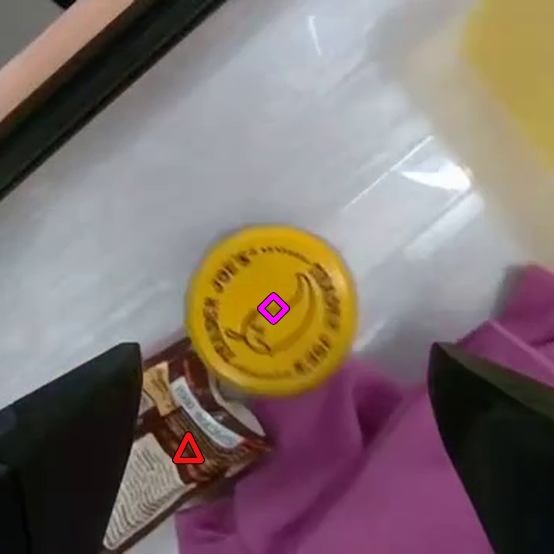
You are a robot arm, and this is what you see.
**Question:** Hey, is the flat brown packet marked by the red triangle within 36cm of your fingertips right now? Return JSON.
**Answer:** {"result": true}

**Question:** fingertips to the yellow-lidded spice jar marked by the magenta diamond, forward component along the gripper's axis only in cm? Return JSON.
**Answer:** {"result_cm": 11.7}

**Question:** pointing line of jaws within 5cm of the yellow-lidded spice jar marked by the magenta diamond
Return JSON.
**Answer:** {"result": true}

